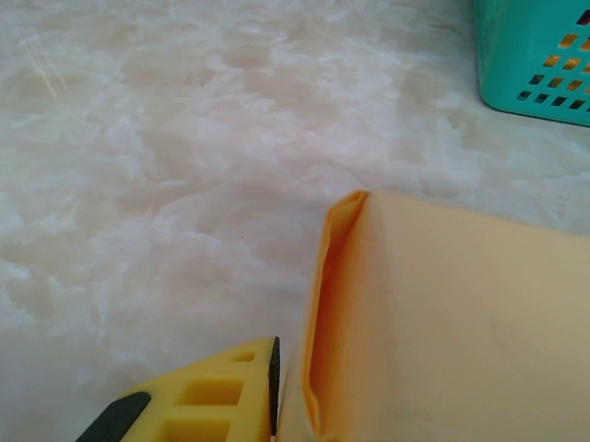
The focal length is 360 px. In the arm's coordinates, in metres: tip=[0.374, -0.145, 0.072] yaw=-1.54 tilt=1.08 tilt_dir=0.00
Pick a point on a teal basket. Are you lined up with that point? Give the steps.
Teal basket: pixel (533, 41)
Going straight down, the gripper lands at: (281, 400)
Gap right in the image: about 0.131 m
Gap up in the image: about 0.170 m
Image right, in the arm's axes = (cos(yaw), sin(yaw)) = (cos(-1.54), sin(-1.54)) = (0.031, -1.000)
Image up, in the arm's axes = (-sin(yaw), cos(yaw)) = (1.000, 0.031)
Move = gap right * image right + gap up * image up = 0.131 * (0.031, -1.000) + 0.170 * (1.000, 0.031) = (0.174, -0.126) m
Target = tip + move = (0.374, -0.145) + (0.174, -0.126) = (0.548, -0.271) m
Distance to move = sqrt(0.174^2 + (-0.126)^2) = 0.215 m
Lined up (within 0.02 m)? 0.215 >= 0.02, so no
